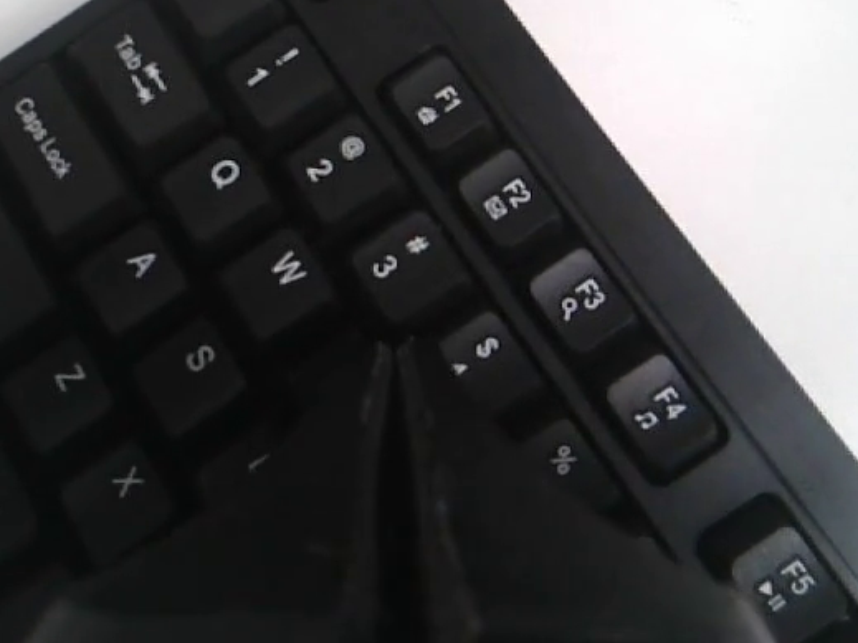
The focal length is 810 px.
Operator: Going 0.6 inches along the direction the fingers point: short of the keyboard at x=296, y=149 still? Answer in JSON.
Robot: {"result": true}
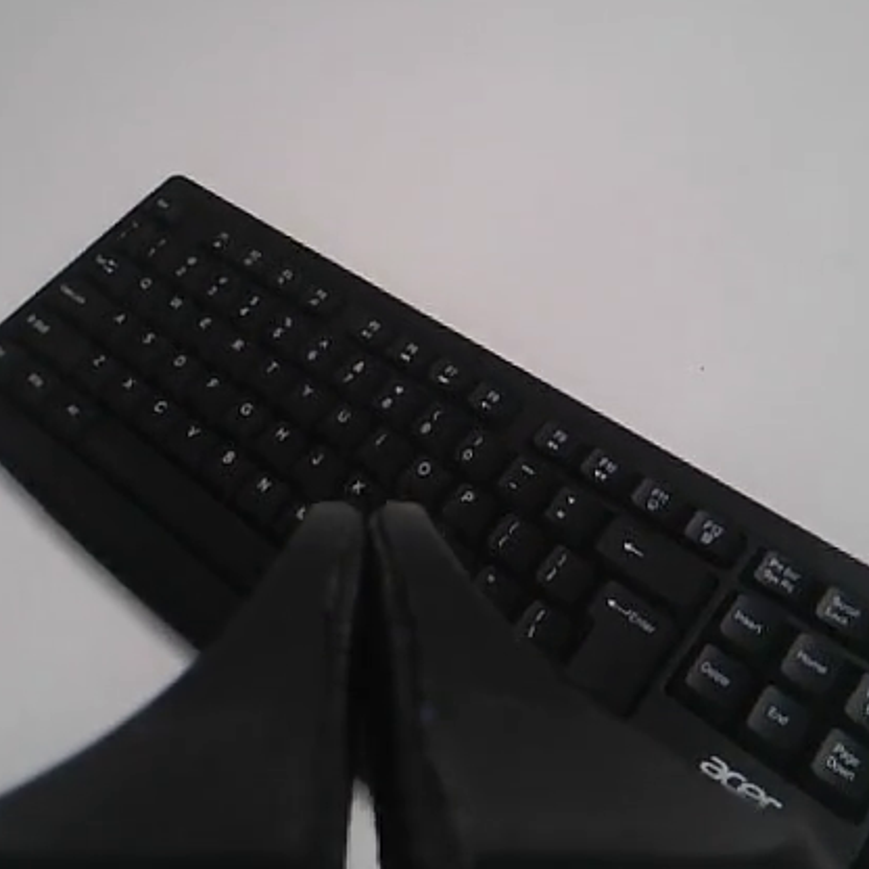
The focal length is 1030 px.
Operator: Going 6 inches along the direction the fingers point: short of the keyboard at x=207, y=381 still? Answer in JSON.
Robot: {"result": true}
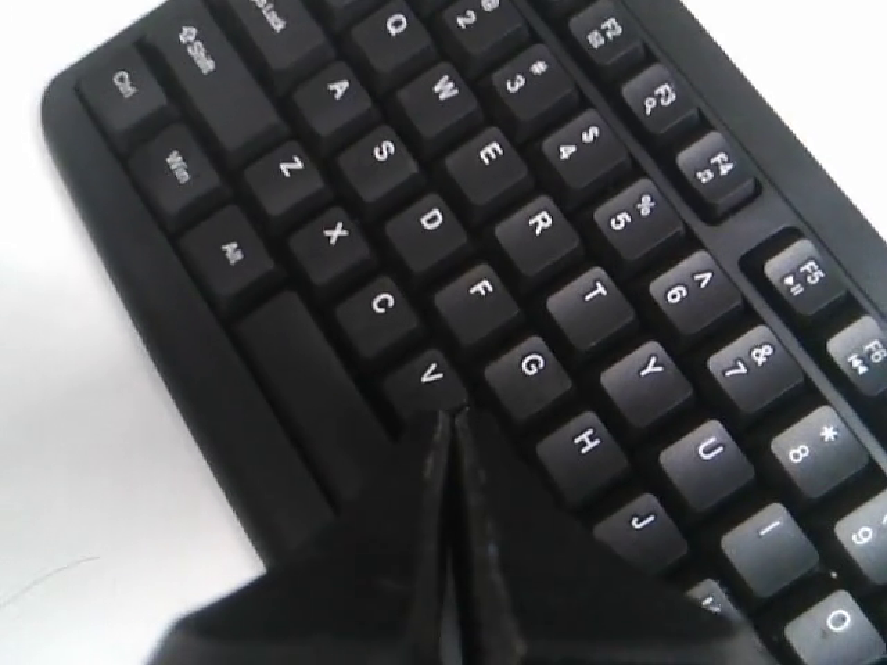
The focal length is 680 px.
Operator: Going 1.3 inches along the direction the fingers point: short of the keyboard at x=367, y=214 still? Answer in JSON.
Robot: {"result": true}
